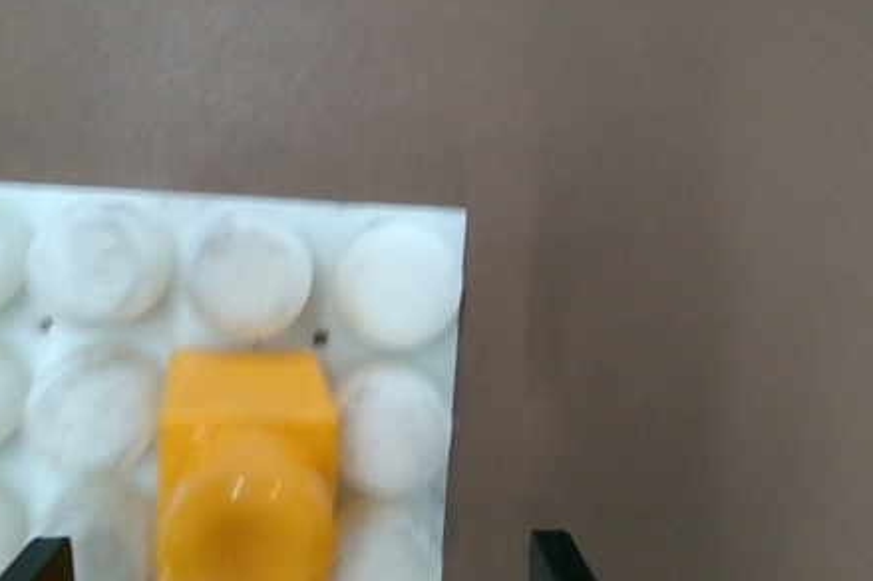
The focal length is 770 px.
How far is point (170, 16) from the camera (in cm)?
17.4
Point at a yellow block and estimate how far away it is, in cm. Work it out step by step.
Position in the image: (239, 528)
Endpoints: (157, 536), (336, 540)
Apparent size = √((336 − 157)² + (540 − 536)²) = 179 px
Physical size ≈ 2.8 cm
Depth = focal length × physical size ÷ apparent size = 770 × 2.8 ÷ 179 = 12.0 cm
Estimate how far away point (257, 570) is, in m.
0.118
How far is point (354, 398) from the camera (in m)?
0.159
